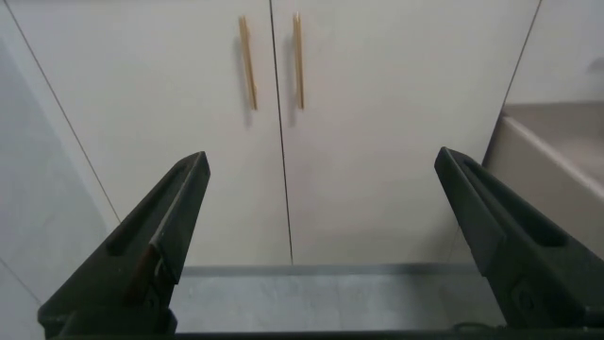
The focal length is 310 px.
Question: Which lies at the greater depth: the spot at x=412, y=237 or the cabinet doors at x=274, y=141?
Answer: the spot at x=412, y=237

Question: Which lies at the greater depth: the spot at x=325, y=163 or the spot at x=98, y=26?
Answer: the spot at x=325, y=163

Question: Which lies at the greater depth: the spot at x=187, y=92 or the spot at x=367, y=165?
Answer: the spot at x=367, y=165

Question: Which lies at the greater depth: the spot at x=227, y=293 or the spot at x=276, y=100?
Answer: the spot at x=227, y=293

